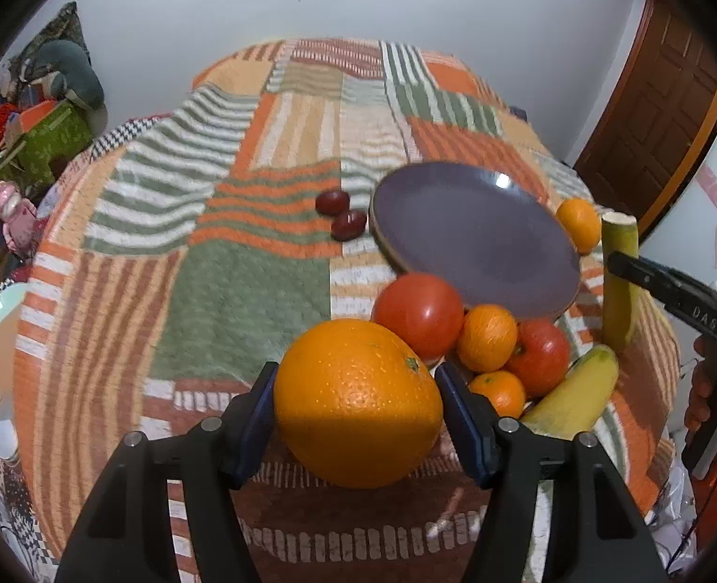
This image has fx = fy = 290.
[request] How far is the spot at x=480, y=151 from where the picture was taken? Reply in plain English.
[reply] It's 32.7 cm away.
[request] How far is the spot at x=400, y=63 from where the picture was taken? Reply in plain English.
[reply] It's 46.5 cm away.
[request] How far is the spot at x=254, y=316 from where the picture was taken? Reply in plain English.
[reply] It's 15.7 cm away.
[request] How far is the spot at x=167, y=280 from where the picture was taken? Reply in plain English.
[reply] It's 16.9 cm away.
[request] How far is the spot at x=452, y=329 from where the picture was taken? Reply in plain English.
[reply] It's 13.6 cm away.
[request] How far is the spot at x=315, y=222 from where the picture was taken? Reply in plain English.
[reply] It's 22.1 cm away.
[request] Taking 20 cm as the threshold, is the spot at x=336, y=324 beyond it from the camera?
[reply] No
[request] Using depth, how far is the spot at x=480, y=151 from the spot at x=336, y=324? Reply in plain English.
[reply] I get 34.4 cm.
